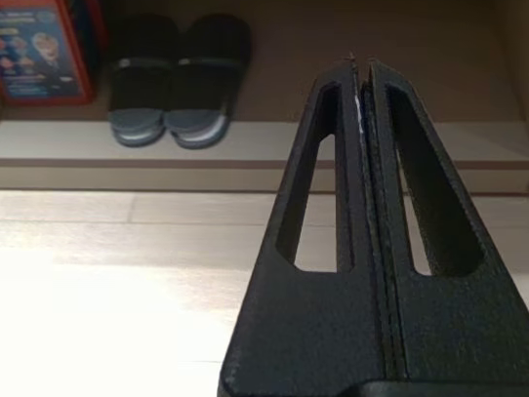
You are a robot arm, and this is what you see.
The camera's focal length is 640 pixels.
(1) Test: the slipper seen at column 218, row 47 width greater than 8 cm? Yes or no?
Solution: Yes.
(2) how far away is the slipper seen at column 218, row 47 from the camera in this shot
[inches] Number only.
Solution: 40
